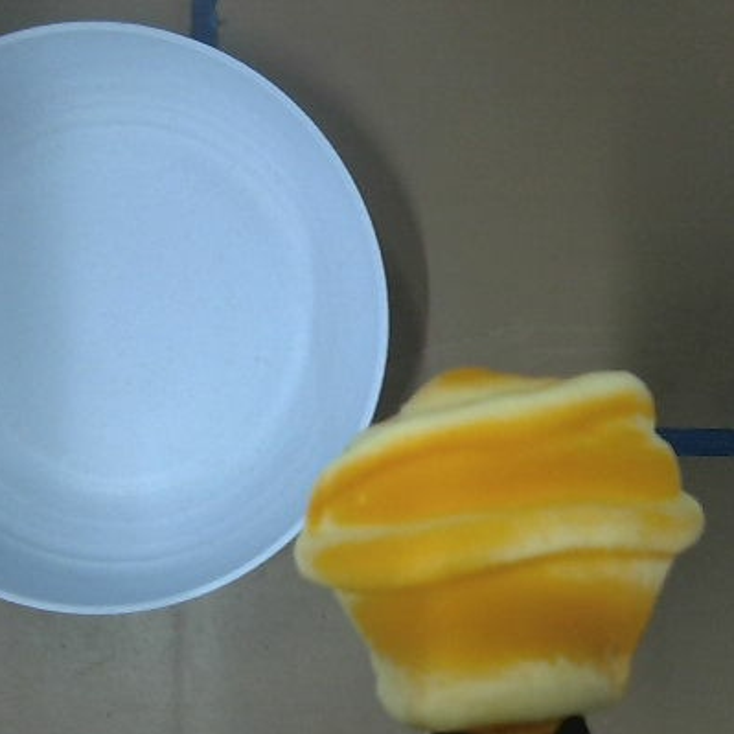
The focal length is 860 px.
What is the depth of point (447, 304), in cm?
31.5
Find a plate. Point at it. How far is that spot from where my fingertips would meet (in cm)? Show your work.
Where the fingertips would meet: pixel (497, 705), depth ≈ 16.0 cm
Plate: pixel (113, 278), depth ≈ 31.1 cm
Ahead = object depth − fingertip depth = 31.1 − 16.0 = 15.1 cm
Right of the fingertips ≈ -12.9 cm
Down from the fingertips ≈ -10.1 cm
Distance = √(ahead² + right² + down²) = √(15.1² + (-12.9)² + (-10.1)²) = 22.3 cm
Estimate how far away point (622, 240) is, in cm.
31.3
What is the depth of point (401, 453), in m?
0.143
